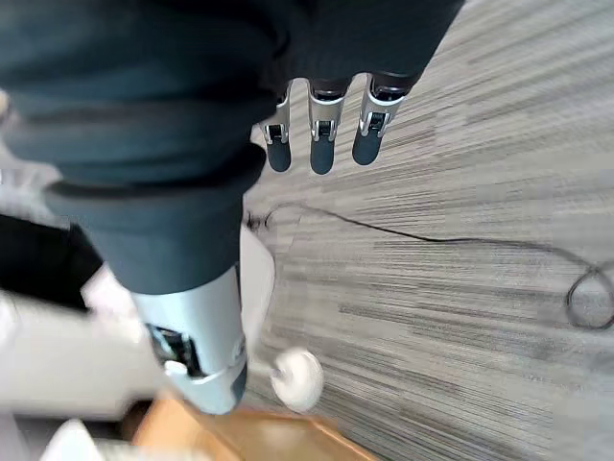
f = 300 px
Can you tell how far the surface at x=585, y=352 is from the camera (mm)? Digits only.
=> 481
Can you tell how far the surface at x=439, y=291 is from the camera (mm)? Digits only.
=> 670
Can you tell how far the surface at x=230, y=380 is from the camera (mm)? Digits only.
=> 99
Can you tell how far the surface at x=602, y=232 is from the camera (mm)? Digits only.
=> 533
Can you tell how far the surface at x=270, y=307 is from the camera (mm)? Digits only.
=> 979
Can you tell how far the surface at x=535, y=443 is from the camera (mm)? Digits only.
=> 471
